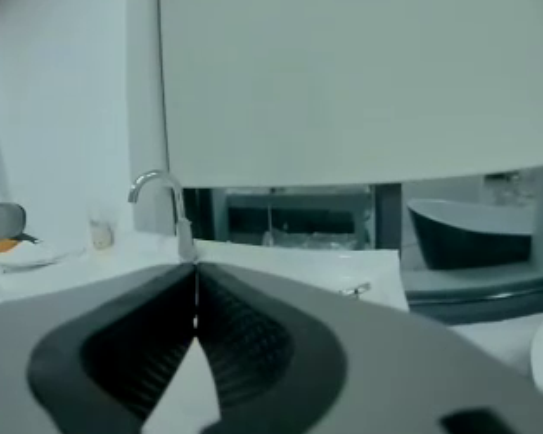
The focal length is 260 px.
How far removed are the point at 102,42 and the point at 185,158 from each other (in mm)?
564

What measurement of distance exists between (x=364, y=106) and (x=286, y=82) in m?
0.240

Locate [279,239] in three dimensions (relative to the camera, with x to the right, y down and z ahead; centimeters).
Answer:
(3.0, 8.6, 106.1)

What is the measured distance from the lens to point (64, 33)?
0.719 m

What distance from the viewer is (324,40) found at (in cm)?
66.8

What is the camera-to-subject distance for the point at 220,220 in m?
1.391

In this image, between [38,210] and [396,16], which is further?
[38,210]

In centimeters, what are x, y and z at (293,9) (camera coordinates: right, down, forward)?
(10.5, -62.4, 65.7)

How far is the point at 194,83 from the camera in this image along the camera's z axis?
0.808m

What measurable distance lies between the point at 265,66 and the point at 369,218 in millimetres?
896

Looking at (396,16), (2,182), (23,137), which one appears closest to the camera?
(396,16)

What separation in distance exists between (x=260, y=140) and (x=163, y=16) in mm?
660

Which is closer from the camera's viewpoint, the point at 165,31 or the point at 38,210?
the point at 165,31

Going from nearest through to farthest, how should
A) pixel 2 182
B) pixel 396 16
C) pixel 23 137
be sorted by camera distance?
pixel 396 16 < pixel 23 137 < pixel 2 182

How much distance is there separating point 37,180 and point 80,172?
1.409ft

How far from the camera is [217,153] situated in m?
0.858

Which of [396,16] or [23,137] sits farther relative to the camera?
[23,137]

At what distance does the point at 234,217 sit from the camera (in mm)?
1527

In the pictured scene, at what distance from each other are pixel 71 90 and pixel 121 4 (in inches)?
17.03

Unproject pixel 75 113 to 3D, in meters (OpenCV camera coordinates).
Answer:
(-0.784, -0.380, 0.796)

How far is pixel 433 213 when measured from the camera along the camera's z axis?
1411 millimetres

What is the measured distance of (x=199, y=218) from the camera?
1.180 meters

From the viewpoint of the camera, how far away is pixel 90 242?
0.781m
